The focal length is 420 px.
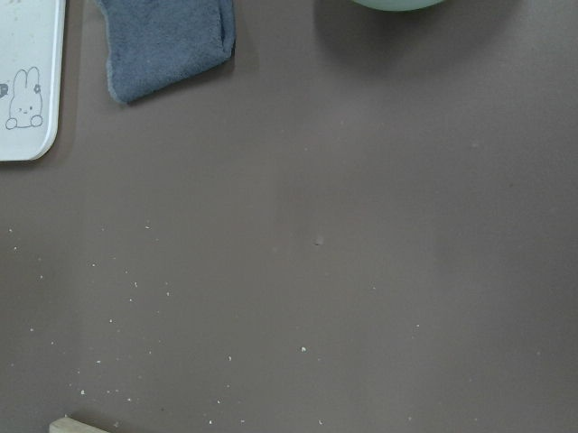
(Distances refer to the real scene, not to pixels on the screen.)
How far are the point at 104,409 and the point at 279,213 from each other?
24.9cm

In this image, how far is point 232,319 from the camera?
1.062ft

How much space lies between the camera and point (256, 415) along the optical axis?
12.27 inches

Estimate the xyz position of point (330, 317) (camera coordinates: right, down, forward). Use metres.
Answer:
(0.028, 0.071, 0.291)

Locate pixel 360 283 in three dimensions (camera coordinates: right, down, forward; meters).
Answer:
(0.048, 0.046, 0.282)

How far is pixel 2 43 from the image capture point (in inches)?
18.08

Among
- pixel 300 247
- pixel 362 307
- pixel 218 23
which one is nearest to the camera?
pixel 362 307

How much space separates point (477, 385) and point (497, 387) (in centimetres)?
1.1

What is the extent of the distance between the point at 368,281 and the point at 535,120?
140 mm

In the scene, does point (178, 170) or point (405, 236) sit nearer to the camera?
point (405, 236)

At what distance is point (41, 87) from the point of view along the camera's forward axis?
16.83 inches

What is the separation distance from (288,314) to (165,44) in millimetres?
243

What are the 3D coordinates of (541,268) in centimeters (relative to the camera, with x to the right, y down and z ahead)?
(14.4, 3.0, 23.8)

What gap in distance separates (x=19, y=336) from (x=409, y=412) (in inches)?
15.45

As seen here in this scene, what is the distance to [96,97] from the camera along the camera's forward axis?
0.395 meters

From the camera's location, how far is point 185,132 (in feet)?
1.146

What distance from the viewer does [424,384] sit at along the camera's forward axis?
0.263m

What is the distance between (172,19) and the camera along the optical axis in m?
0.349

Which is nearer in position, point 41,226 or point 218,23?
point 218,23

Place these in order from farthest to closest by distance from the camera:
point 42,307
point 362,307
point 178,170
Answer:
point 42,307, point 178,170, point 362,307

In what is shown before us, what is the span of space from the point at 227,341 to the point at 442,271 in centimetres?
17.0

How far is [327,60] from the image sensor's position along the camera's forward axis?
298 mm

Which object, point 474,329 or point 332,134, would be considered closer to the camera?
point 474,329
